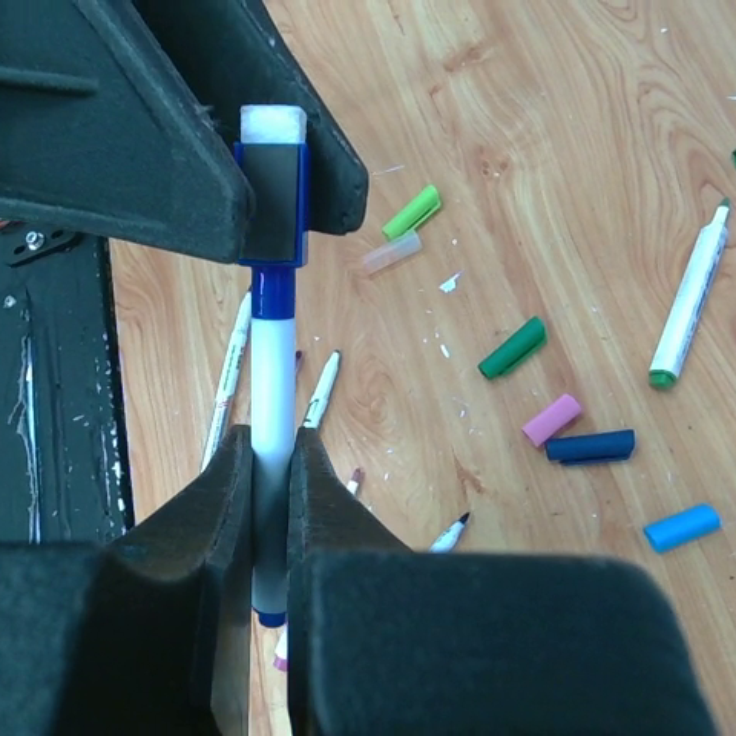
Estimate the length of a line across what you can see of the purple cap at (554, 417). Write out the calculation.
Real span ≈ 3.0 cm
Opposite edges: (530, 437), (575, 401)
Span in the image = √((575 − 530)² + (437 − 401)²) = 58 px
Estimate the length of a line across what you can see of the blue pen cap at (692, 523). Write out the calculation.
Real span ≈ 3.3 cm
Opposite edges: (649, 541), (717, 513)
Span in the image = √((717 − 649)² + (541 − 513)²) = 74 px
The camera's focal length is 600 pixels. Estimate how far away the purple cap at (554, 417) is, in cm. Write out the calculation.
Depth = focal length × real span ÷ span in the image = 600 × 3.0 ÷ 58 = 31.0 cm
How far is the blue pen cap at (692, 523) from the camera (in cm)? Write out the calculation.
Depth = focal length × real span ÷ span in the image = 600 × 3.3 ÷ 74 = 26.8 cm
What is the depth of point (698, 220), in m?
0.324
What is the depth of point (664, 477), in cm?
29.2
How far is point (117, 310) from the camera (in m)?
0.428
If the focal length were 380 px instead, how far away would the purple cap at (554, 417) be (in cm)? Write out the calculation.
Depth = focal length × real span ÷ span in the image = 380 × 3.0 ÷ 58 = 19.7 cm
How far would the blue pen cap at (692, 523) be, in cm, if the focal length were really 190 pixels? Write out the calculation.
Depth = focal length × real span ÷ span in the image = 190 × 3.3 ÷ 74 = 8.5 cm
